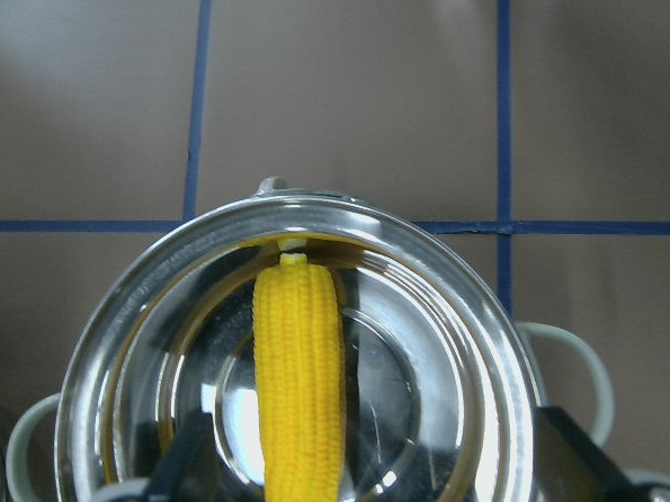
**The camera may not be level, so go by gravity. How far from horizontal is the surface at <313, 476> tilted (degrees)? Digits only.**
22

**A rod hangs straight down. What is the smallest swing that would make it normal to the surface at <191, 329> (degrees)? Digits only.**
68

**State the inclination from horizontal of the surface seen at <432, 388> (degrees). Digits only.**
36

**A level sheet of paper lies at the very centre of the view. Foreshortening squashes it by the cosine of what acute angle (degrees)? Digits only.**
9

